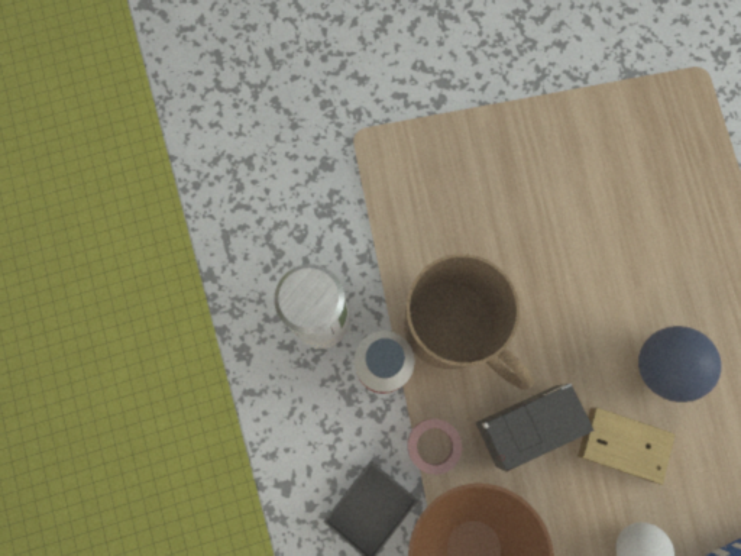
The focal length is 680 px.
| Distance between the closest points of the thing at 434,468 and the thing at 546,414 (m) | 0.02 |
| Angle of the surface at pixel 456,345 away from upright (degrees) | 90 |
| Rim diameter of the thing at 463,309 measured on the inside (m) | 0.08 |
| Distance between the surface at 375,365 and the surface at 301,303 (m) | 0.07 |
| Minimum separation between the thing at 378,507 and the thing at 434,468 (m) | 0.02 |
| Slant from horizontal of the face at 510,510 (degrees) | 51 |
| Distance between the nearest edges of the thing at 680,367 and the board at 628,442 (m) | 0.03 |
